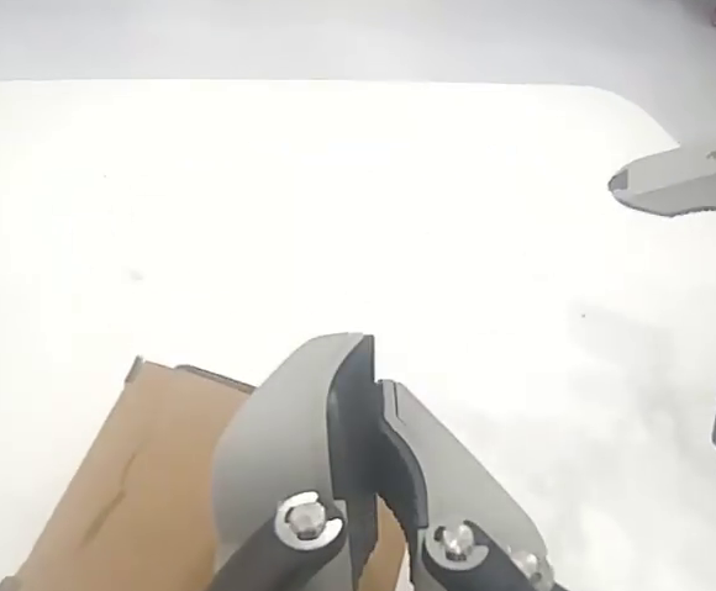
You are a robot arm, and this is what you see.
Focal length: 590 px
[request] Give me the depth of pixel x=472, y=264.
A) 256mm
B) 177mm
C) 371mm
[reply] C)
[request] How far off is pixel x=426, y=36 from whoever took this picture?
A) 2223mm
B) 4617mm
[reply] A)
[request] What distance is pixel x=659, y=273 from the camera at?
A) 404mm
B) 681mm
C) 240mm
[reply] A)
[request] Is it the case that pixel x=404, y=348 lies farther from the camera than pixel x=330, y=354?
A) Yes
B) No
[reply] A)
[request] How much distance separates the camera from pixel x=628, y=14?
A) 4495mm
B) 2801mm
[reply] B)
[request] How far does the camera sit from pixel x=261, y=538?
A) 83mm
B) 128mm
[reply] A)
